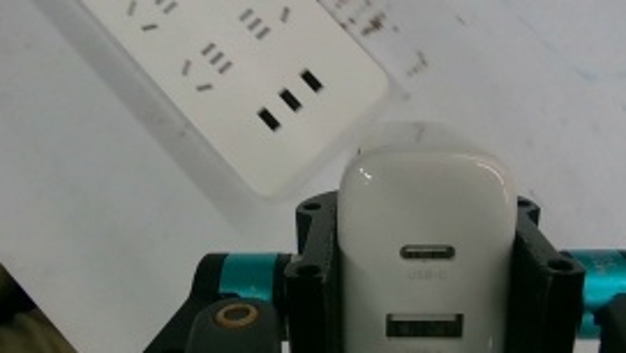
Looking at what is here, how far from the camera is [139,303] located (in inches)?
10.78

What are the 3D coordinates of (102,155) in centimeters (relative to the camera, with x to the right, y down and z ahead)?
(-11.3, -1.1, 28.6)

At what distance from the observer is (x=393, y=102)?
0.886 feet

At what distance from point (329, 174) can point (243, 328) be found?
0.20 metres

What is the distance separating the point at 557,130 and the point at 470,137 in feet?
0.15

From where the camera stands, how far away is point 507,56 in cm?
26.6

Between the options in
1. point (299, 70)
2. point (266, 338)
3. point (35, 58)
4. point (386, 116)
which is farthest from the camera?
point (35, 58)

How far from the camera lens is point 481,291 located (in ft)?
0.28

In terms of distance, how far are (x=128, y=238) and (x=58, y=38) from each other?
0.391ft

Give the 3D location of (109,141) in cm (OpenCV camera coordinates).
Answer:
(-11.0, -1.8, 28.6)

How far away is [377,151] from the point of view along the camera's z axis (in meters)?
0.09

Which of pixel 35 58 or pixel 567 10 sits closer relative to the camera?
pixel 567 10

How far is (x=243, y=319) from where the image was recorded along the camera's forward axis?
0.07m

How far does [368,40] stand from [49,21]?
0.18m

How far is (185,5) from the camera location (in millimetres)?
259

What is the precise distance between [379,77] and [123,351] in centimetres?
19.6

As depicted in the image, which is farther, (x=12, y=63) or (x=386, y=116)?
(x=12, y=63)

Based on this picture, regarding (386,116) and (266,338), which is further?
(386,116)

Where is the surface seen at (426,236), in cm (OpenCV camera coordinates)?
(2.0, 1.0, 8.5)

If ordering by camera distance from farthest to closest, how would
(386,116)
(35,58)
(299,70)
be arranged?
(35,58) > (386,116) > (299,70)

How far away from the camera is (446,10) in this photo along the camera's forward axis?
0.27m

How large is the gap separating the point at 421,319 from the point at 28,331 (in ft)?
1.44

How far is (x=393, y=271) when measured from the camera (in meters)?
0.09
